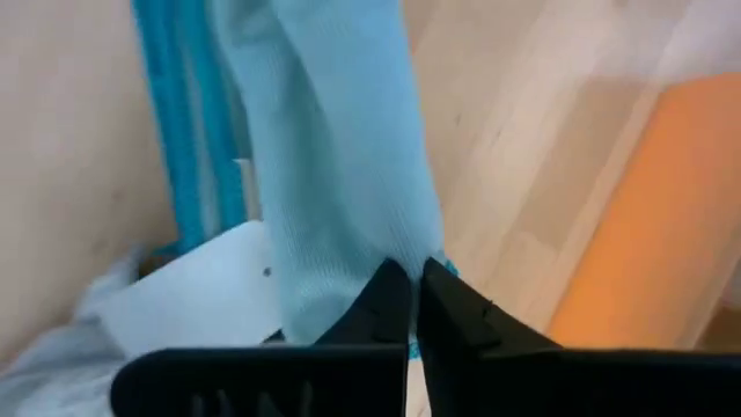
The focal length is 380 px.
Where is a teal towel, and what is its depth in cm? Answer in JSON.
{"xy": [317, 52], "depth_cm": 10.1}
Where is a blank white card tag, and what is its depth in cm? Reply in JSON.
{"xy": [202, 305], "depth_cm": 10.6}
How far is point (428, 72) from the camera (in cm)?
15.2
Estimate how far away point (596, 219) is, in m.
0.227
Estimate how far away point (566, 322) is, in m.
0.226
